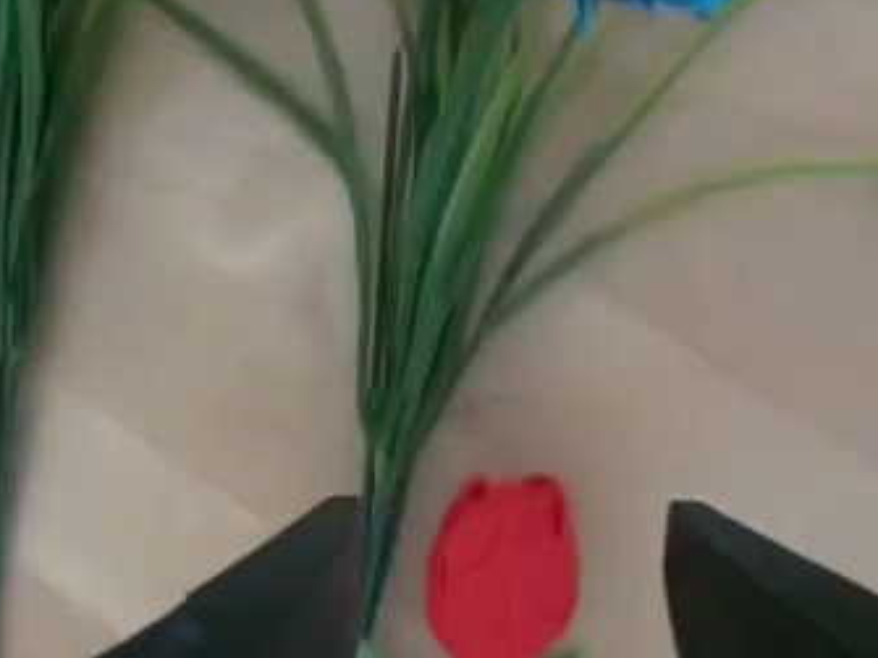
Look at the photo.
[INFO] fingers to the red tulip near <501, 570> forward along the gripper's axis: 6.4 cm
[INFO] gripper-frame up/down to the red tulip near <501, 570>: down 4.8 cm
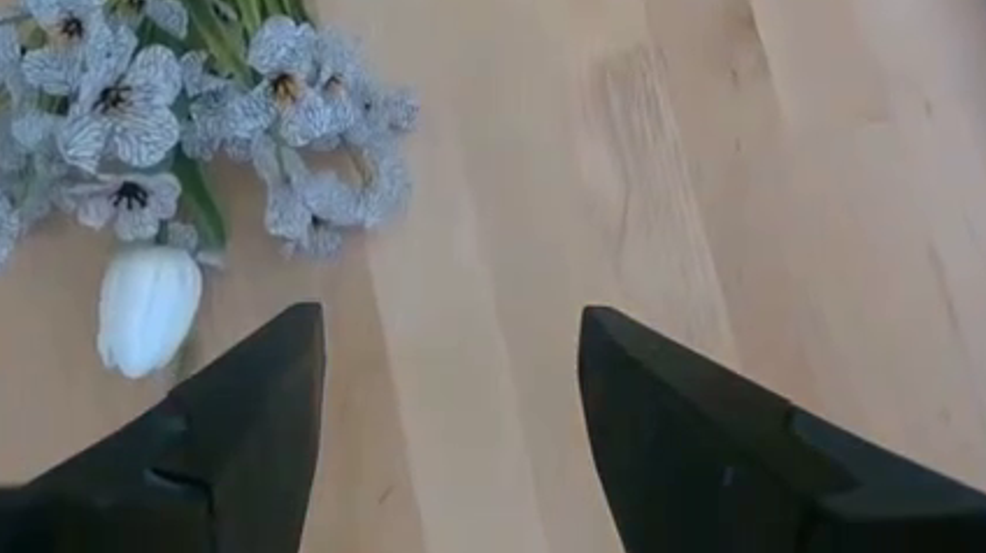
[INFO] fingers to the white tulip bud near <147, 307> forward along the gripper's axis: 12.8 cm
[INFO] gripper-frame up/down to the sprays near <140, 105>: up 0.3 cm
